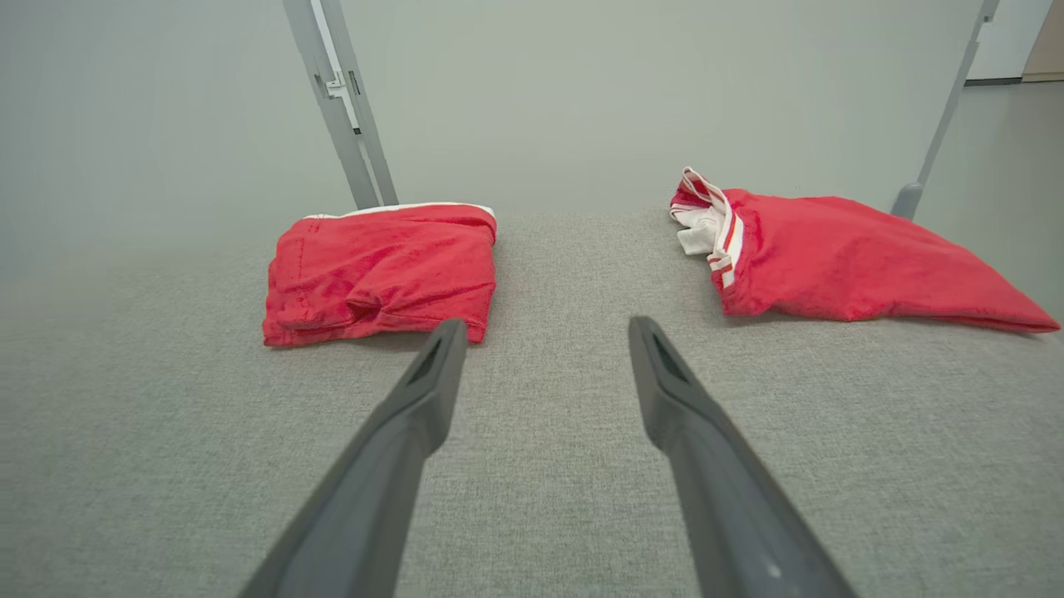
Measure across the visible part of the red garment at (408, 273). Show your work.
Physical size: about 15.8 cm
Edges: (268, 276), (494, 272)
Size in the image = sqrt((494 - 268)^2 + (276 - 272)^2) = 226 px
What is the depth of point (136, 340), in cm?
30.5
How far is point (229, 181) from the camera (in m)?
0.74
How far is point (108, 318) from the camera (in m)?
0.34
